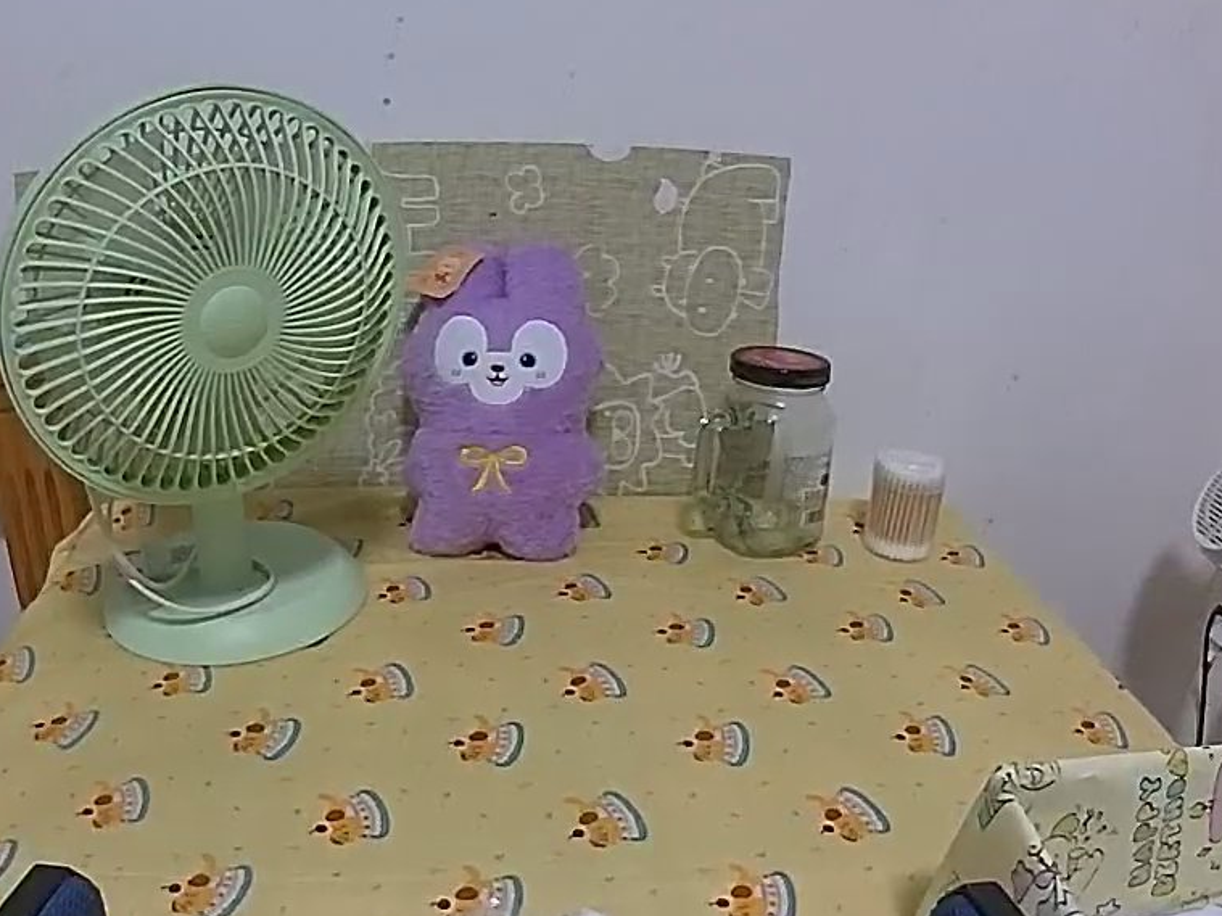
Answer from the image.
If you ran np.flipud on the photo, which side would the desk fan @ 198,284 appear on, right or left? left
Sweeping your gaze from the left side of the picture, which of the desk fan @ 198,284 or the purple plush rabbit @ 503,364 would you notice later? the purple plush rabbit
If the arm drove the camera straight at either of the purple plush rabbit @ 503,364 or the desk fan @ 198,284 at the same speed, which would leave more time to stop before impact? the purple plush rabbit
